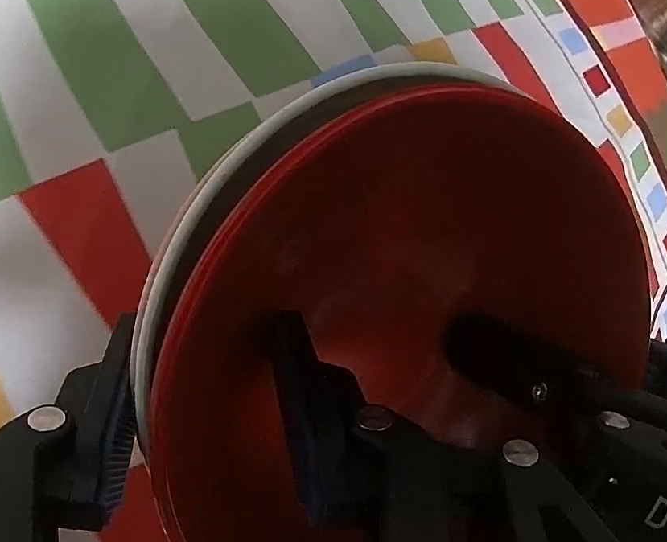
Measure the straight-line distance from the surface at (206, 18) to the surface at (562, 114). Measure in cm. Roughly 24.1 cm.
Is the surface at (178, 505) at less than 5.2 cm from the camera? nope
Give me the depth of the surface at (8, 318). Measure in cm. The depth is 14.4 cm.
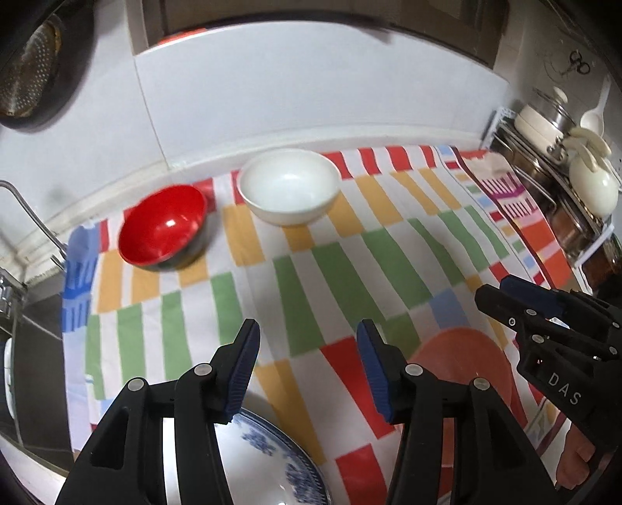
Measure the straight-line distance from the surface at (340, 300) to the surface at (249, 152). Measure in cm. Roughly 26.4 cm.
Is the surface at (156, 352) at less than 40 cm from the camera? yep
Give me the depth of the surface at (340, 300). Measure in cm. The depth is 25.3 cm.
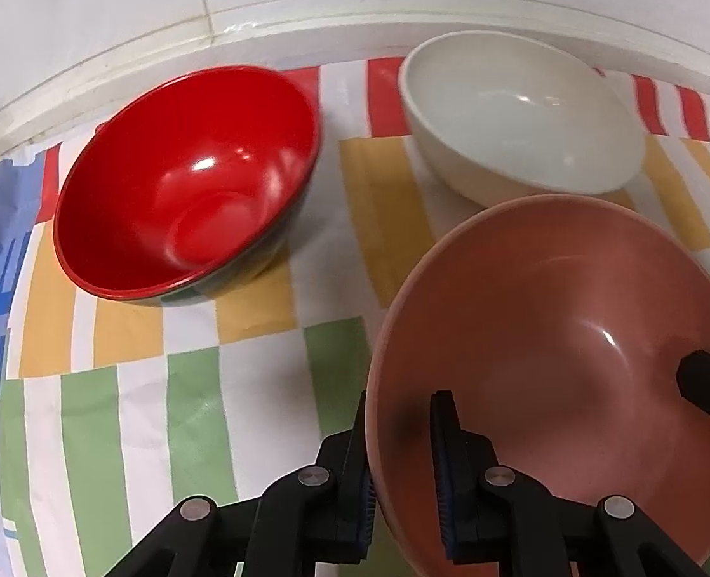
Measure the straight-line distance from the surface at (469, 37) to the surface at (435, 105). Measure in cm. Roughly 5.1 cm.
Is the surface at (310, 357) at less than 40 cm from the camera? yep
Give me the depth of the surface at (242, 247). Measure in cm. The depth is 11.6 cm.
